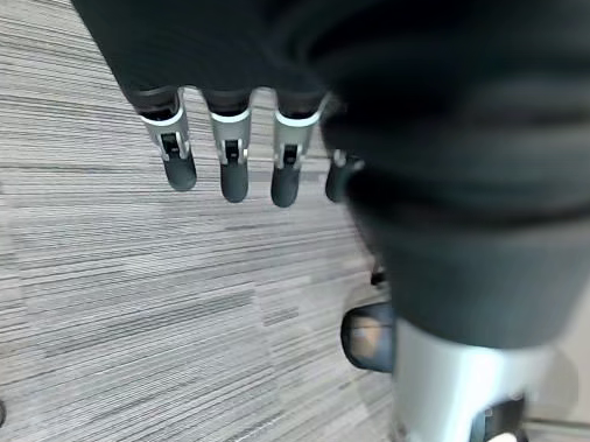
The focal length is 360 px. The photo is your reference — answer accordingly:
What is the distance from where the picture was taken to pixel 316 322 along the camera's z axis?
834mm

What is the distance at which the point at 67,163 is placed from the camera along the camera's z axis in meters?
0.58

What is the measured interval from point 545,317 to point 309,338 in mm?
791

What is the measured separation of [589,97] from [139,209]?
666 mm

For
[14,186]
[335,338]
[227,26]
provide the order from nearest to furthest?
[227,26], [14,186], [335,338]

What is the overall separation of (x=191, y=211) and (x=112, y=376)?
12.40 inches

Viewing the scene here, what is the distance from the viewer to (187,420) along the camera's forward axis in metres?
0.60

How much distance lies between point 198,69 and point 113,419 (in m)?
0.61

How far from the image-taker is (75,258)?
55.5 centimetres

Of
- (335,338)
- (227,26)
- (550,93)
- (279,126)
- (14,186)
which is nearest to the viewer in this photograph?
(550,93)

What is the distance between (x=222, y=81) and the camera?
9.1cm

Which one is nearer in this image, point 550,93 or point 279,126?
point 550,93

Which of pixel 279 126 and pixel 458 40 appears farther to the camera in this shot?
pixel 279 126

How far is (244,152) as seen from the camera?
177 mm

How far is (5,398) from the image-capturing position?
458 millimetres

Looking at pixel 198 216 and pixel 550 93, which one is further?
pixel 198 216

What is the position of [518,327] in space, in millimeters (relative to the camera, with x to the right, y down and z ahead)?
(37, 18, 60)

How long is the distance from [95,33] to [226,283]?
0.66 meters

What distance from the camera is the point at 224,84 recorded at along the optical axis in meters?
0.09

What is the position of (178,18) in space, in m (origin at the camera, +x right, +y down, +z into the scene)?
(-0.022, -0.038, 0.073)

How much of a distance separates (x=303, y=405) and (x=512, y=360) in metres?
0.79

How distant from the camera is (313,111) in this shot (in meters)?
0.13

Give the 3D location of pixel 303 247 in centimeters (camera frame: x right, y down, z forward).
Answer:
(2.0, 6.5, 86.6)
